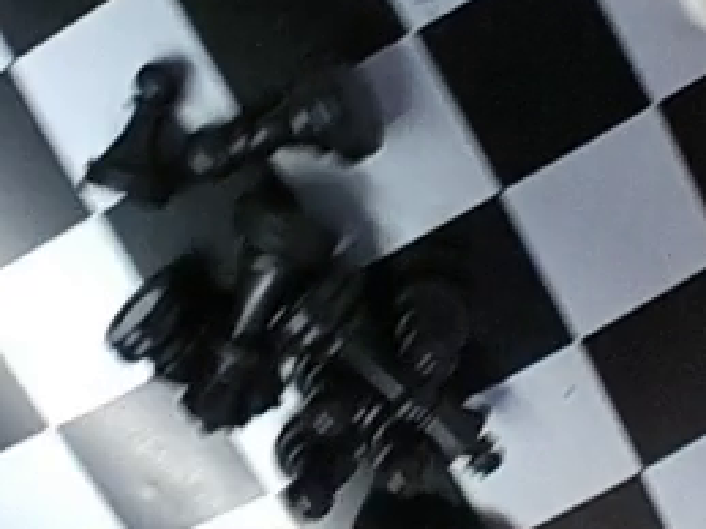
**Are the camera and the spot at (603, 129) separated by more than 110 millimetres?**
Yes.

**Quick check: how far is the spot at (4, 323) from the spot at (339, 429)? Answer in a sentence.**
Going straight from the spot at (4, 323) to the spot at (339, 429) covers 68 millimetres.

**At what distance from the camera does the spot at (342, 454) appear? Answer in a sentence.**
Looking through the camera, the spot at (342, 454) is about 166 millimetres away.

